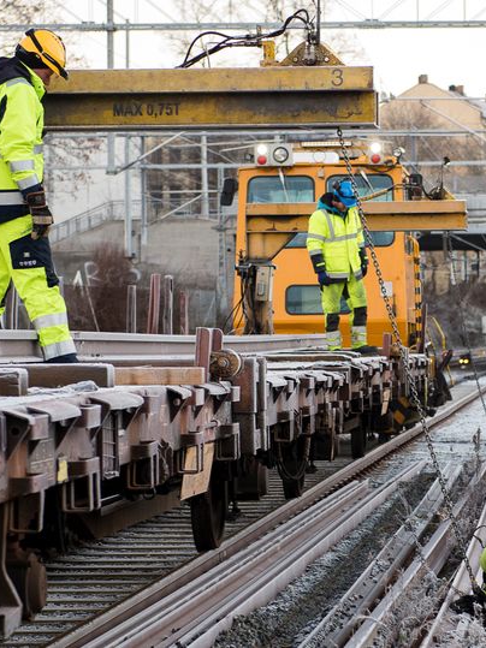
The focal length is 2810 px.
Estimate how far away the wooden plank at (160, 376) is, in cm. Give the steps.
Edges: (114, 375), (206, 375)
Physical size ~ 38.1 cm
Size in the image = 206 - 114 = 92 px
Distance from the camera = focal length * physical size / size in the image = 2810 * 38.1 / 92 = 1163.7 cm
